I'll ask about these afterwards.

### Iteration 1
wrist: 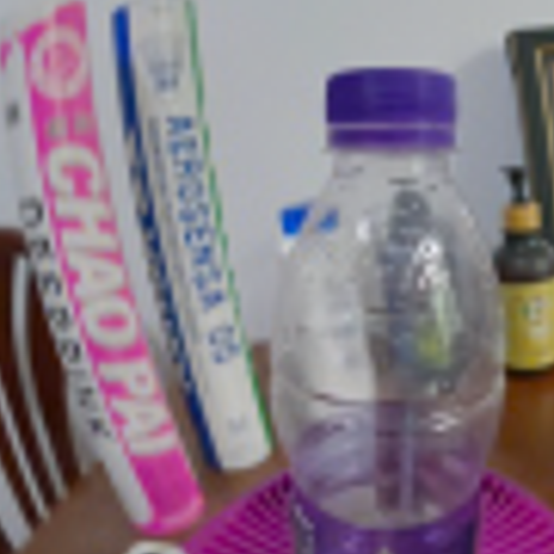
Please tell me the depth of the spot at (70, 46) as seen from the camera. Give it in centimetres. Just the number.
30.4

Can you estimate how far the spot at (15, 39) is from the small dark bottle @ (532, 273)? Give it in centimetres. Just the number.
45.9

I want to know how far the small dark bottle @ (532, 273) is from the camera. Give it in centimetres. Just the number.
44.9

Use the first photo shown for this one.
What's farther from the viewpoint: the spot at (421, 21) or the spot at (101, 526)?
spot at (421, 21)


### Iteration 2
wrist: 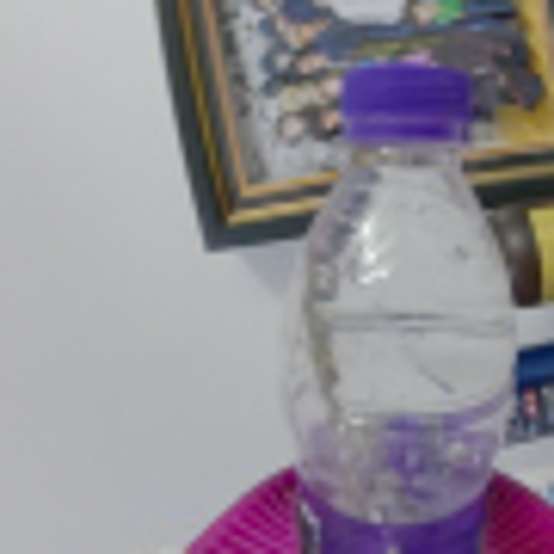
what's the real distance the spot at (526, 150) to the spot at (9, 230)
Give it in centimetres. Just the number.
53.6

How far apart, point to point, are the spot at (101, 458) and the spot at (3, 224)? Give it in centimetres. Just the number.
30.0

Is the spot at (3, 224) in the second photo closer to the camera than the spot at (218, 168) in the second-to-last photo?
yes

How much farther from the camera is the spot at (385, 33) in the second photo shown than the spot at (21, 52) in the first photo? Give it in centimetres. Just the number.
8.2

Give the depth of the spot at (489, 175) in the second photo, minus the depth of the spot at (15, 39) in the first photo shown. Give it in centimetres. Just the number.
8.3

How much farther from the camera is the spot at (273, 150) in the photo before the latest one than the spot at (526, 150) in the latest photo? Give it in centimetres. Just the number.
27.0

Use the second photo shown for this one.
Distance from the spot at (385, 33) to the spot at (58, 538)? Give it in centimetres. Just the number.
78.0

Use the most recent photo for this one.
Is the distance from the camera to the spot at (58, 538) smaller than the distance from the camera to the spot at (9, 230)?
no

